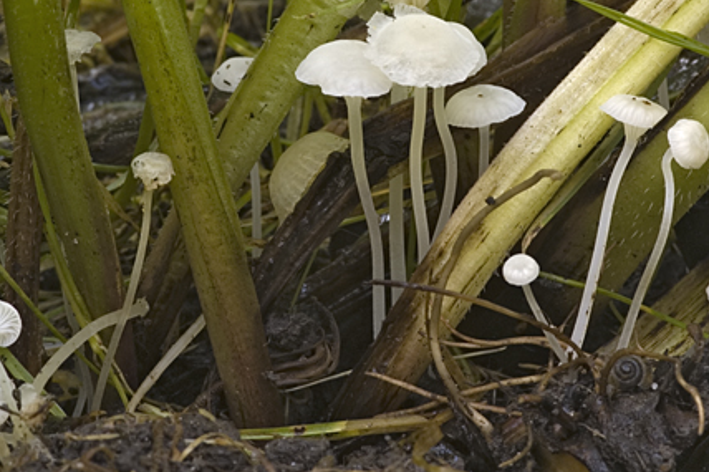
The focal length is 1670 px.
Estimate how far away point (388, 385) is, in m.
0.184
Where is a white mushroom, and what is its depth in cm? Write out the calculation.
Pixel: (355, 88)
Edges: (338, 42), (375, 337)
Apparent span = √((375 - 338)² + (337 - 42)²) = 297 px
Real span ≈ 3.1 cm
Depth = focal length · real span / apparent span = 1670 · 3.1 / 297 = 17.4 cm
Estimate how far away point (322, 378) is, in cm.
19.2
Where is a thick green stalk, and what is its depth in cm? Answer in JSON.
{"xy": [641, 65], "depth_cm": 18.3}
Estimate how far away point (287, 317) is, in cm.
19.4
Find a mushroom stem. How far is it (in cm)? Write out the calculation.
Pixel: (368, 209)
Edges: (352, 98), (376, 337)
Apparent span = √((376 - 352)² + (337 - 98)²) = 240 px
Real span ≈ 2.6 cm
Depth = focal length · real span / apparent span = 1670 · 2.6 / 240 = 18.1 cm
